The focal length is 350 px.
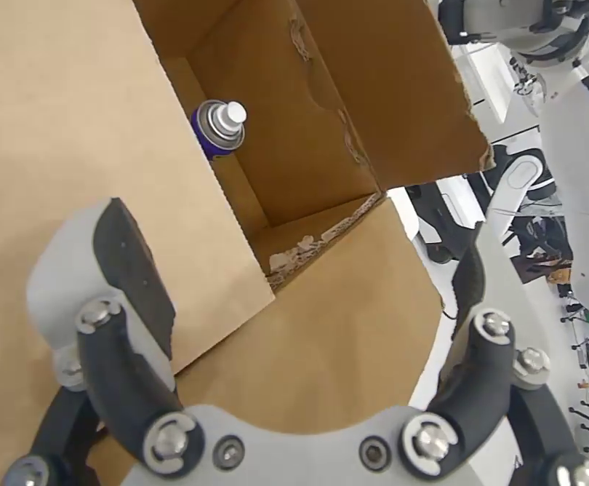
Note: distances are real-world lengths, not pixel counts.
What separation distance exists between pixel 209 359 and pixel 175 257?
0.049 metres

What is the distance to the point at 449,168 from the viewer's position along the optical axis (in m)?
0.269

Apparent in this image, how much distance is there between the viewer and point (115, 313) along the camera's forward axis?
8.0 cm

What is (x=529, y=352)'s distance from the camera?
8.0 centimetres

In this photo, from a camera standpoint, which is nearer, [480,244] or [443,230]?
[480,244]

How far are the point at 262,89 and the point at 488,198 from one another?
1.923 metres

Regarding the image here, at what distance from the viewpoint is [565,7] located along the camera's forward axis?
184 mm

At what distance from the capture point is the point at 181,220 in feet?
0.544

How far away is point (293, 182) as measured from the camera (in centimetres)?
36.9

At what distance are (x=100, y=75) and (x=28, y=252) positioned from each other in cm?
8.3

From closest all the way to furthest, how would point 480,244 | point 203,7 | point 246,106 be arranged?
point 480,244
point 203,7
point 246,106

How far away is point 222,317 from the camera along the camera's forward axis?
6.75 inches

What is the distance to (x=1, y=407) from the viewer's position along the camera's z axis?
0.371ft

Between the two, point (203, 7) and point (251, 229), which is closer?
point (203, 7)

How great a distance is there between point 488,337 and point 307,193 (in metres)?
0.295

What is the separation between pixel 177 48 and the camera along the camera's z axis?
35.0 centimetres

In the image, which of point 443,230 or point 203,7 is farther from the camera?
point 443,230

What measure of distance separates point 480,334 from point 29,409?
0.141 m

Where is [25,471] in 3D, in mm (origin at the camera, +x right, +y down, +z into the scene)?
(-51, 43, 67)

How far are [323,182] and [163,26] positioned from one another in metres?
0.210

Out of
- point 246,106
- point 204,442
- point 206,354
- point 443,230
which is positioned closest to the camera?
point 204,442

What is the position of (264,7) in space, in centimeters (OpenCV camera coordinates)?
(-2.9, -21.7, 29.8)

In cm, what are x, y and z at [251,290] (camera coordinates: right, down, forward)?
(-2.2, 2.5, 18.5)
